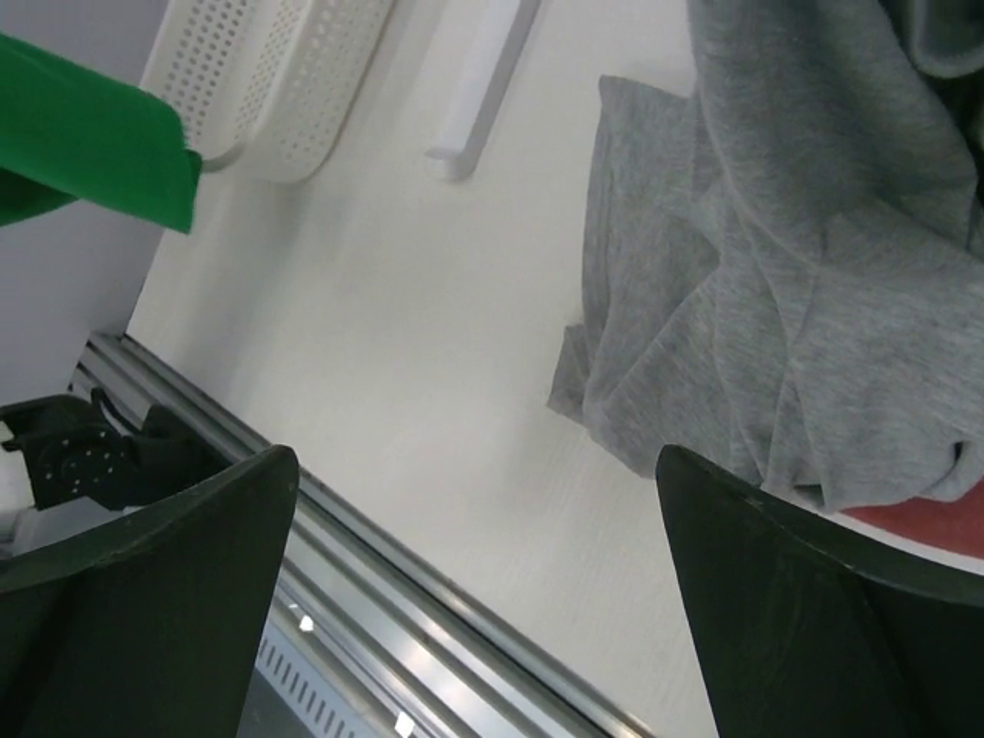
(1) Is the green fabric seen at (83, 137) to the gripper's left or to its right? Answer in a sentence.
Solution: Relative to the end effector, the green fabric seen at (83, 137) falls on the left.
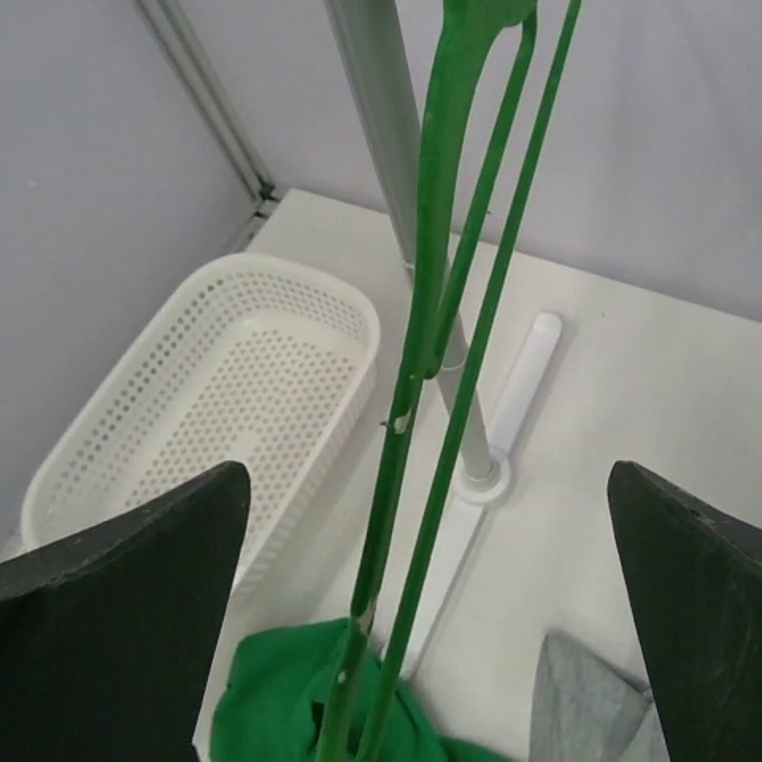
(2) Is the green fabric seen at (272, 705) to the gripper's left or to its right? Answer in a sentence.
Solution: Relative to the end effector, the green fabric seen at (272, 705) falls on the left.
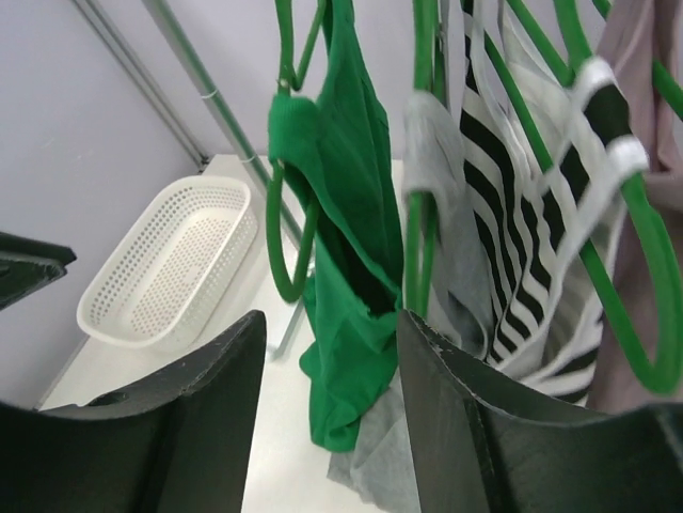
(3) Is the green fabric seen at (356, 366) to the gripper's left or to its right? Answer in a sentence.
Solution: Relative to the end effector, the green fabric seen at (356, 366) falls on the right.
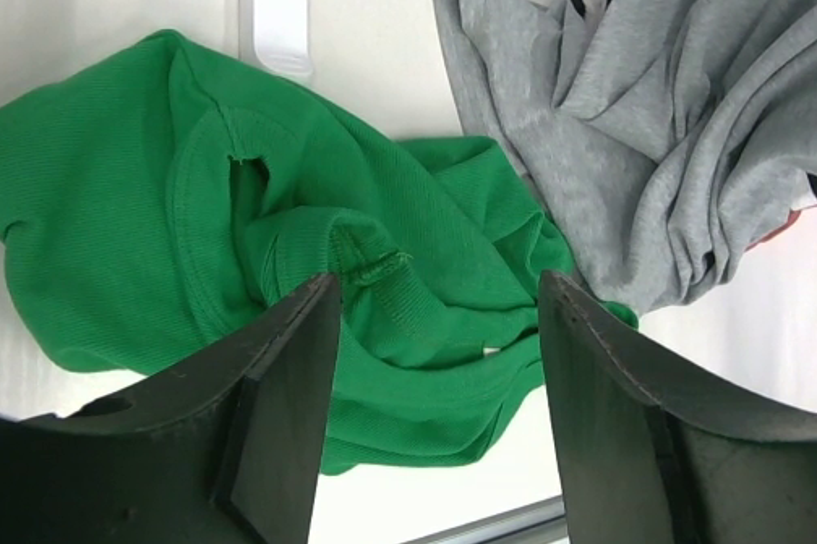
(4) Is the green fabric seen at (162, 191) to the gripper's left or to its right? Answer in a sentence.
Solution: Relative to the end effector, the green fabric seen at (162, 191) falls on the left.
